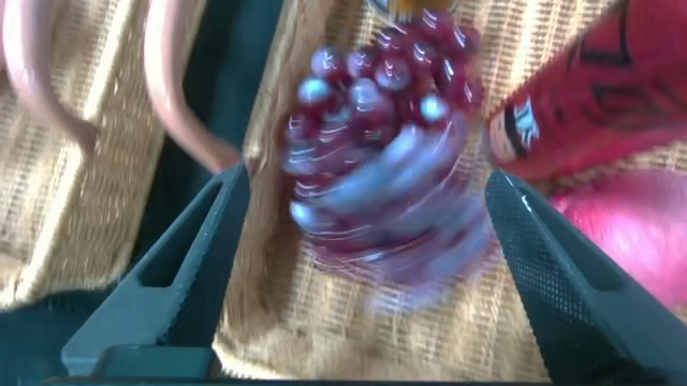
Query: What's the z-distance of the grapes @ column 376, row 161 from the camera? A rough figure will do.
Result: around 179 mm
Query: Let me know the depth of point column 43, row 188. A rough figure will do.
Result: around 248 mm
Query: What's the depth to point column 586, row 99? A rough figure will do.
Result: around 124 mm
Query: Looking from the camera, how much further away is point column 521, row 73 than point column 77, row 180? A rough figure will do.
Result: around 45 mm
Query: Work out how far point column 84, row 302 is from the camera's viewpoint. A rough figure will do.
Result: around 242 mm
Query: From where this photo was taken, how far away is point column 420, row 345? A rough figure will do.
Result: around 215 mm
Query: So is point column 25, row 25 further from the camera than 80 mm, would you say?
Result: yes
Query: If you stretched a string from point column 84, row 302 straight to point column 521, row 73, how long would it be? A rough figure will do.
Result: around 336 mm
